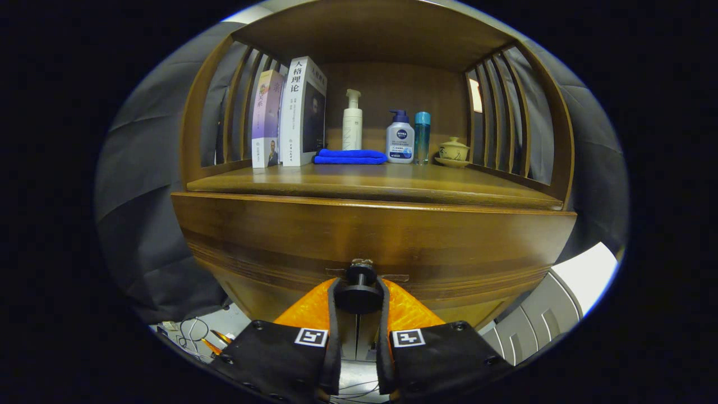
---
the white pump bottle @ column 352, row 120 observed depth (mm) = 357
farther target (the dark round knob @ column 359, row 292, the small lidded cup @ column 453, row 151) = small lidded cup
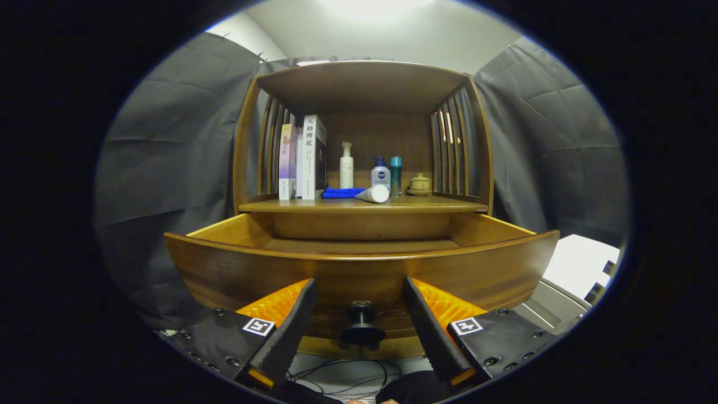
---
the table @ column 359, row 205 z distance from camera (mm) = 337
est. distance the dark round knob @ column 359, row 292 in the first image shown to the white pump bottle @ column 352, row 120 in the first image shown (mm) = 375
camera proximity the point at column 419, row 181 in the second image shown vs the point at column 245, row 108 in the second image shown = point at column 245, row 108 in the second image shown
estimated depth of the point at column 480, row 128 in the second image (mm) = 307
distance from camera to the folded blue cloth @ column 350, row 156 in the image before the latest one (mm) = 329
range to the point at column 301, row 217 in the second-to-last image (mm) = 148
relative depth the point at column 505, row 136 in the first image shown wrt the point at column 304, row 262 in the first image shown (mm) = 93
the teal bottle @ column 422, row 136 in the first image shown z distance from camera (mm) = 362
